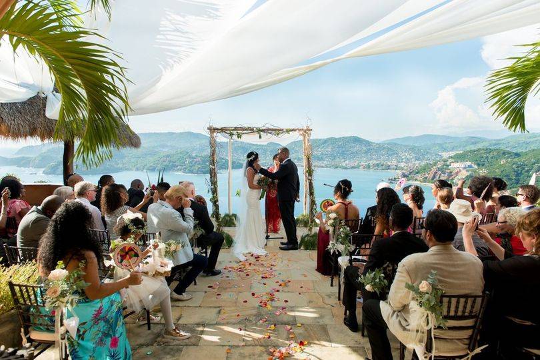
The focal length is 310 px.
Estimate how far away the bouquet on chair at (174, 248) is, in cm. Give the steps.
Endpoints: (164, 247), (182, 247)
True size ~ 20.7 cm
Apparent size = 182 - 164 = 18 px
Depth = focal length * true size / apparent size = 310 * 20.7 / 18 = 356.5 cm
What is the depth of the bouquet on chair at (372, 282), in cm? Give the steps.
Endpoints: (359, 280), (387, 280)
True size ~ 23.5 cm
Apparent size = 387 - 359 = 28 px
Depth = focal length * true size / apparent size = 310 * 23.5 / 28 = 260.2 cm
